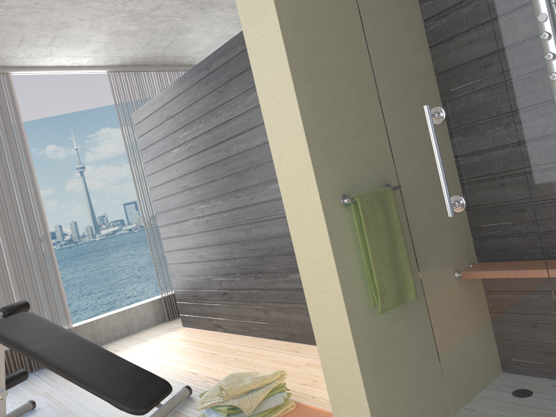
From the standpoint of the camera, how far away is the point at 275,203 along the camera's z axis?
10.7ft

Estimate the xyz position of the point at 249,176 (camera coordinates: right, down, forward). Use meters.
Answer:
(-0.20, -0.23, 3.41)

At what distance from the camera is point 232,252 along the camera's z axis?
378 cm

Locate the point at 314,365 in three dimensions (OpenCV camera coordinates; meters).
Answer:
(0.22, 0.93, 2.86)

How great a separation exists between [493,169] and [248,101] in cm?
228

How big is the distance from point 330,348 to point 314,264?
316mm

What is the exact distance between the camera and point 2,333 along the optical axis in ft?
9.10

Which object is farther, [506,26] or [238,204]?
[238,204]

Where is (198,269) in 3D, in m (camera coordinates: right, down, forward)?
(-0.70, 0.54, 4.25)

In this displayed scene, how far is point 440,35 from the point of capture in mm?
1230

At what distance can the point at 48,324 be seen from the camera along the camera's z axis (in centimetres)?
299

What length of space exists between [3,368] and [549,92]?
328 centimetres

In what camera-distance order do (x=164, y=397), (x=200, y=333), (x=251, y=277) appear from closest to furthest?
(x=164, y=397)
(x=251, y=277)
(x=200, y=333)

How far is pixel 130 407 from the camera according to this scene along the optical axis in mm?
2478

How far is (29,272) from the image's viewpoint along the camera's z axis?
439 centimetres

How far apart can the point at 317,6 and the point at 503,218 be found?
1.03 m

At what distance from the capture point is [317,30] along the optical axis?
174 centimetres

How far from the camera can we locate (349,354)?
5.52 feet

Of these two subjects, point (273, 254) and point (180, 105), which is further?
point (180, 105)

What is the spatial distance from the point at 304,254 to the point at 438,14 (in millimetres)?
909

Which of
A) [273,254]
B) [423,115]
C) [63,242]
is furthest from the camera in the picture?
[63,242]

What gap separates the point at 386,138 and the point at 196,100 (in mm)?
2197
